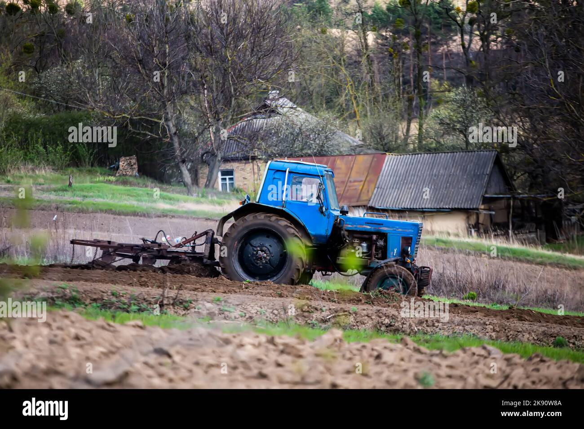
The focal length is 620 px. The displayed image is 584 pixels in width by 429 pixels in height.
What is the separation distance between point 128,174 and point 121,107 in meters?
4.67

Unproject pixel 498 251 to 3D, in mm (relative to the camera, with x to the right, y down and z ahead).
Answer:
(7079, 1286, 21328)

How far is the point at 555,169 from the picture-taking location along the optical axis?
2453 cm

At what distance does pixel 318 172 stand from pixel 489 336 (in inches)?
174

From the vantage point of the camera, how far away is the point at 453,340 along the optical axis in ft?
26.9

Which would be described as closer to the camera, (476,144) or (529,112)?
(529,112)

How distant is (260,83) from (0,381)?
1173 inches

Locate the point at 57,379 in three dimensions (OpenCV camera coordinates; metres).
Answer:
(-1.70, 1.20, 4.51)

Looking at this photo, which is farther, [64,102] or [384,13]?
[384,13]

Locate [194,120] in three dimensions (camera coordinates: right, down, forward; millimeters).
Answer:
(-5561, -5407, 35562)

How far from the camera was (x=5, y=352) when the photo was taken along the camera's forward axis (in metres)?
4.94

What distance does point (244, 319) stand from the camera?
8664 mm

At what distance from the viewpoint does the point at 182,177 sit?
127ft

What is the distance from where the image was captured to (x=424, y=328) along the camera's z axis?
363 inches

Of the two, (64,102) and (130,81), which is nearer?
(130,81)

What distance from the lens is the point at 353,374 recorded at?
5227mm

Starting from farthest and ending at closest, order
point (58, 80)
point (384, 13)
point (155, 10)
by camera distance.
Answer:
point (384, 13), point (58, 80), point (155, 10)

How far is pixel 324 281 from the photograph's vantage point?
14969mm

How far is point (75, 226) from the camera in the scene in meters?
19.2

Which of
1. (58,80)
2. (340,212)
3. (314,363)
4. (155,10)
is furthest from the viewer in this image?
(58,80)

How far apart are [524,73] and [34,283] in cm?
2133

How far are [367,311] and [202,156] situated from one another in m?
27.3

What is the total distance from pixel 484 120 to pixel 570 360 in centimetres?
2893
